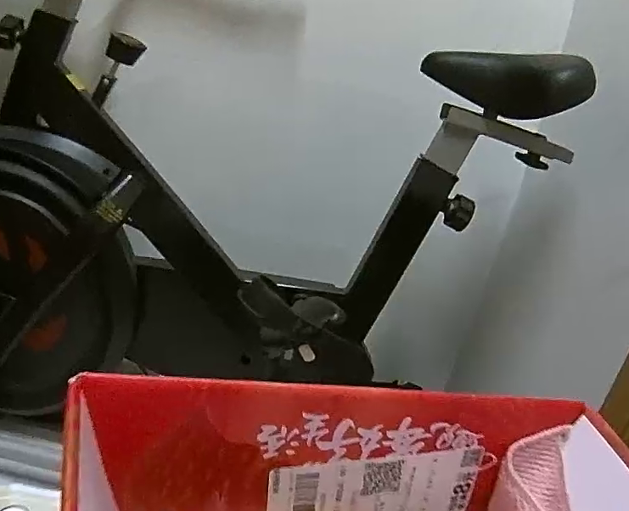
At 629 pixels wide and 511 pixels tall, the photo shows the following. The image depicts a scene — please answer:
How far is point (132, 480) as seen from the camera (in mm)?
296

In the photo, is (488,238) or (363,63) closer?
(363,63)

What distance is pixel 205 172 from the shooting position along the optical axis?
3.883ft

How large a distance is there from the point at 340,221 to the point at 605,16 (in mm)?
642

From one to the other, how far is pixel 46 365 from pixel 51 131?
0.397 meters

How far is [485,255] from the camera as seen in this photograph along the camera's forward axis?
1.264 metres

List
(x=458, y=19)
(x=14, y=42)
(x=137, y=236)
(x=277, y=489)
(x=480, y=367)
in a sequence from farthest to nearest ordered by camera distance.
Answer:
1. (x=480, y=367)
2. (x=458, y=19)
3. (x=137, y=236)
4. (x=14, y=42)
5. (x=277, y=489)

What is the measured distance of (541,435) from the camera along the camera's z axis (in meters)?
0.362

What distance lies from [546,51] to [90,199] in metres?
0.860

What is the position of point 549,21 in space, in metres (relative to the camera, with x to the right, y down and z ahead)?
(0.448, -0.464, 1.101)

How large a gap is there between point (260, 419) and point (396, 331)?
1.038 m

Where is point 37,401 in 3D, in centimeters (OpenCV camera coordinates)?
(-48.5, 24.3, 101.6)

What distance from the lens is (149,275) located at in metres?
0.987

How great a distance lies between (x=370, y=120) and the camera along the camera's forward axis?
116.7 centimetres

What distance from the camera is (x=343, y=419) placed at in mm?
317

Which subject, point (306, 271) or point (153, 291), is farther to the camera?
point (306, 271)

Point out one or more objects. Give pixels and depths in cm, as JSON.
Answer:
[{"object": "exercise bike", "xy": [176, 222], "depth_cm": 93.3}, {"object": "red cardboard box", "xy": [627, 474], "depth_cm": 32.3}]

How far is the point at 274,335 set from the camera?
80.9 centimetres
